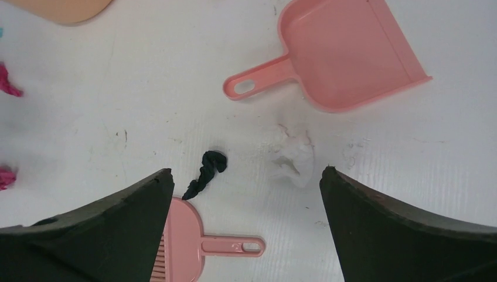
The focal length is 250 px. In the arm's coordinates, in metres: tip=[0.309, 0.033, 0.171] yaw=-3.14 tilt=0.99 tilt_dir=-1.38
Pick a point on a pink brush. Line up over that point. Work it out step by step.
Pink brush: at (185, 245)
Where the gripper would land: (284, 168)
Offset right in the image ≈ -0.128 m
Offset up in the image ≈ -0.100 m
Image right, in the arm's axes = (cos(yaw), sin(yaw)) = (cos(-3.14), sin(-3.14)) = (-1.000, -0.002)
Image up, in the arm's axes = (-sin(yaw), cos(yaw)) = (0.002, -1.000)
Move = offset right · image right + offset up · image up = -0.128 · (-1.000, -0.002) + (-0.100) · (0.002, -1.000) = (0.128, 0.100) m
New position = tip + move = (0.309, 0.033) + (0.128, 0.100) = (0.437, 0.133) m
Distance to move = √(0.128² + 0.100²) = 0.162 m
Already lined up (within 0.02 m)? 0.162 ≥ 0.02, so no
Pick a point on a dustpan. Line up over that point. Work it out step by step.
Dustpan: at (349, 60)
Where the gripper would land: (284, 168)
Offset right in the image ≈ 0.076 m
Offset up in the image ≈ 0.121 m
Image right, in the arm's axes = (cos(yaw), sin(yaw)) = (cos(-3.14), sin(-3.14)) = (-1.000, -0.002)
Image up, in the arm's axes = (-sin(yaw), cos(yaw)) = (0.002, -1.000)
Move = offset right · image right + offset up · image up = 0.076 · (-1.000, -0.002) + 0.121 · (0.002, -1.000) = (-0.076, -0.121) m
New position = tip + move = (0.309, 0.033) + (-0.076, -0.121) = (0.233, -0.088) m
Distance to move = √((-0.076)² + (-0.121)²) = 0.143 m
Already lined up (within 0.02 m)? 0.143 ≥ 0.02, so no
